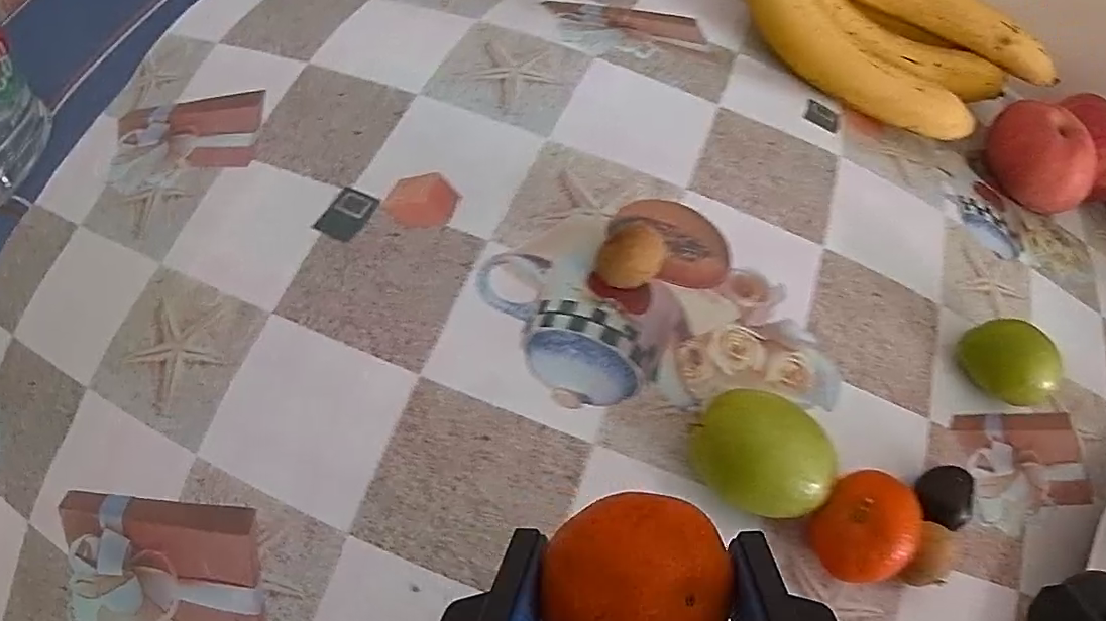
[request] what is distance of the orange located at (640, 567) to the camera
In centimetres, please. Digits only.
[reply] 9.5
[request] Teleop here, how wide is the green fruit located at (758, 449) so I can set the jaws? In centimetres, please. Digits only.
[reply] 4.9
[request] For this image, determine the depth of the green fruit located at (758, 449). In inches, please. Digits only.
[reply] 7.4
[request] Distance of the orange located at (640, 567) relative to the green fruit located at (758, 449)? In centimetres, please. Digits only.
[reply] 10.0
